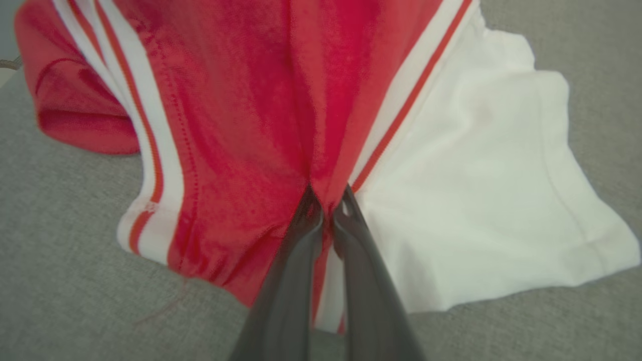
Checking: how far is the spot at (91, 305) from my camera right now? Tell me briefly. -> That's 9.2 cm.
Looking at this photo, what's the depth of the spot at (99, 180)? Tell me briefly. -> Around 10.6 cm.
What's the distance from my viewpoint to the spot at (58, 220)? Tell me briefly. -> Approximately 10.2 cm.
